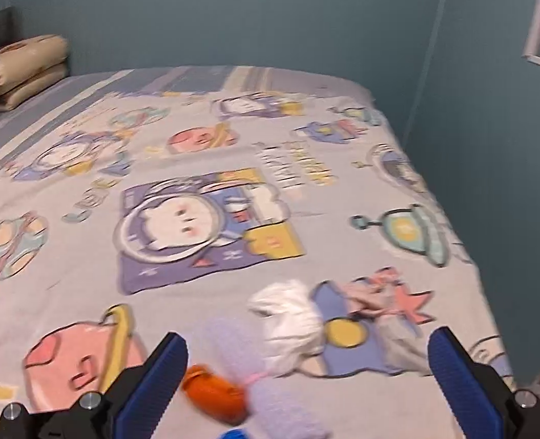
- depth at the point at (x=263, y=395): 231 millimetres
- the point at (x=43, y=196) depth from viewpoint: 501 millimetres
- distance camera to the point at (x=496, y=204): 792 millimetres
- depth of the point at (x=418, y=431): 222 millimetres
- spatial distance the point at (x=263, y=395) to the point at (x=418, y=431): 154 millimetres
